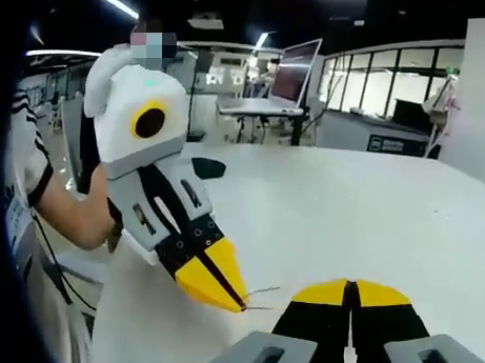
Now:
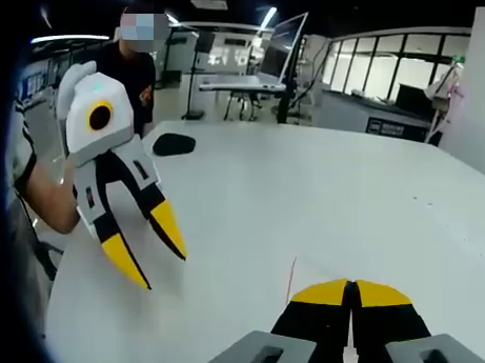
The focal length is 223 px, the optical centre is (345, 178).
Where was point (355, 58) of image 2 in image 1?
[350, 75]
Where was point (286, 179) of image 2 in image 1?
[321, 201]
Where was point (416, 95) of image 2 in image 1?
[413, 109]
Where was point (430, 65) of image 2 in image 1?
[425, 79]
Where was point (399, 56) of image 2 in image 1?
[393, 71]
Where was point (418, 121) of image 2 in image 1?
[416, 135]
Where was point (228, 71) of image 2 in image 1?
[225, 90]
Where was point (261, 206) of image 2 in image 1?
[308, 227]
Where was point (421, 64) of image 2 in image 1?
[416, 78]
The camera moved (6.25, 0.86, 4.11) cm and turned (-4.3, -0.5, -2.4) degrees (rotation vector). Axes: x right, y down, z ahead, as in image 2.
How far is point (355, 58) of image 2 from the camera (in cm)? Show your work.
Same point in image 1: (350, 75)
Lens distortion: too large to triangulate
Depth ≈ 508.8 cm
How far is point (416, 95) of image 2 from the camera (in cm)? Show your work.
Same point in image 1: (413, 109)
Lens distortion: too large to triangulate
Depth ≈ 359.2 cm
